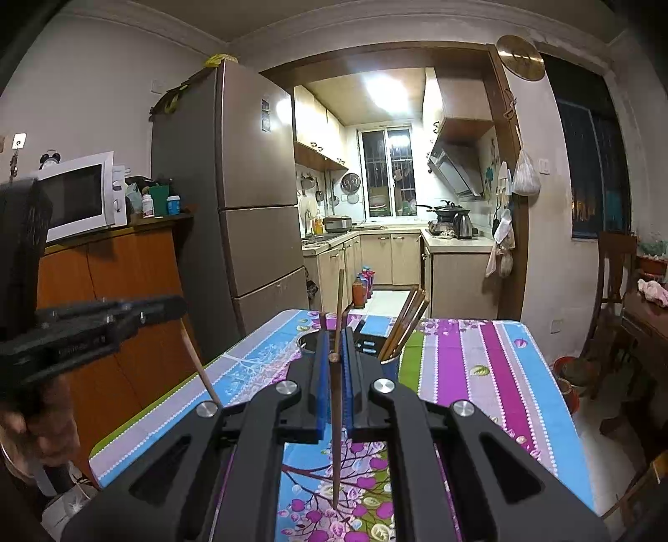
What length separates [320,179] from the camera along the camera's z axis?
3.341m

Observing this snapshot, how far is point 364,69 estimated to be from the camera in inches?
52.46

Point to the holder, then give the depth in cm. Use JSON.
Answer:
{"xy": [390, 367], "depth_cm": 31.2}

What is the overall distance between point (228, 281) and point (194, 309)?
310mm

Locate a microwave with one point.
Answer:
[79,200]

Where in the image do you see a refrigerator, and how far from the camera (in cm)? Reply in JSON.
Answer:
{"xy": [251, 200], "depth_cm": 101.6}

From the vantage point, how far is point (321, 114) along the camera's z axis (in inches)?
94.35

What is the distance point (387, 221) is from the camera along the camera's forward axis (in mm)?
3514

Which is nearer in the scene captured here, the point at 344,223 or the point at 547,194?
the point at 547,194

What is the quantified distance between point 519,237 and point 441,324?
99.3cm

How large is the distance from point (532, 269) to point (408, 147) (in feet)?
8.962

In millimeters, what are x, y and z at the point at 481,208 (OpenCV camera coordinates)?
(1349, -627, 2038)

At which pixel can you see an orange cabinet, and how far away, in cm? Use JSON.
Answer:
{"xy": [117, 284], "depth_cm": 65.9}

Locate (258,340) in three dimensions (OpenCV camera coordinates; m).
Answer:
(-0.215, 0.180, 0.676)

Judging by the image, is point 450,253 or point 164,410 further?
point 450,253

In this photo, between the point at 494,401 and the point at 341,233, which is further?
the point at 341,233

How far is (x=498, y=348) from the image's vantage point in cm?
50.1

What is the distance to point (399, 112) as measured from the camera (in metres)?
2.772

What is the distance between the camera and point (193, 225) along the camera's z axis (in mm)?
974

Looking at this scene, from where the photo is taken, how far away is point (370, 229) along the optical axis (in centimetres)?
322.9

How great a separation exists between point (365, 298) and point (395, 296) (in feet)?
1.357
